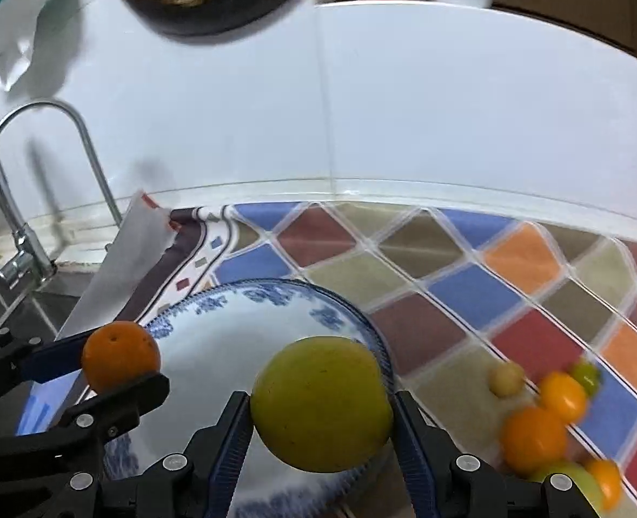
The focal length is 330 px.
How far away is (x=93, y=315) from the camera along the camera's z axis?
28.8 centimetres

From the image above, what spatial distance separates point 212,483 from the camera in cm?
6.3

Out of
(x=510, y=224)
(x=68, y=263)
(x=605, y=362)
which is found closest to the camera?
(x=605, y=362)

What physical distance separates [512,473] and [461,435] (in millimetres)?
43

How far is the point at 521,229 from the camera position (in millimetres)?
286

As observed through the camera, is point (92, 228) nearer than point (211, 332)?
No

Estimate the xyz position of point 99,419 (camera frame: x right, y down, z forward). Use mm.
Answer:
(-85, 57, 96)

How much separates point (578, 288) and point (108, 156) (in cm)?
59.4

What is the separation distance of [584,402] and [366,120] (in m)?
0.298

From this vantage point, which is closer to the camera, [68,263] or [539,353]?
[539,353]

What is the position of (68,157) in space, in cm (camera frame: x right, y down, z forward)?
(-38.6, -17.6, 39.9)

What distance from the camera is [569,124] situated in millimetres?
241

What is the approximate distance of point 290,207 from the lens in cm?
34.7

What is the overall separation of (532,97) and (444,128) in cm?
9.8

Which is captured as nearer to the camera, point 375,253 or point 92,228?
point 375,253

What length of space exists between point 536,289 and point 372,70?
25.5 centimetres

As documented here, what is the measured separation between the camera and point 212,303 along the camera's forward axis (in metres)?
0.283

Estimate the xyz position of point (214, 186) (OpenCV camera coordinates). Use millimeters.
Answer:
(-125, -91, 386)

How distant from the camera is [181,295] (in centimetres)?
31.5

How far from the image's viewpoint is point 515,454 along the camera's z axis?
0.135 meters

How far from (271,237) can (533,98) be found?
0.312 metres

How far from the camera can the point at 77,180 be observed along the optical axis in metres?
0.424

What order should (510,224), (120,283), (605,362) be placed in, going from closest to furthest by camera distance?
1. (605,362)
2. (510,224)
3. (120,283)
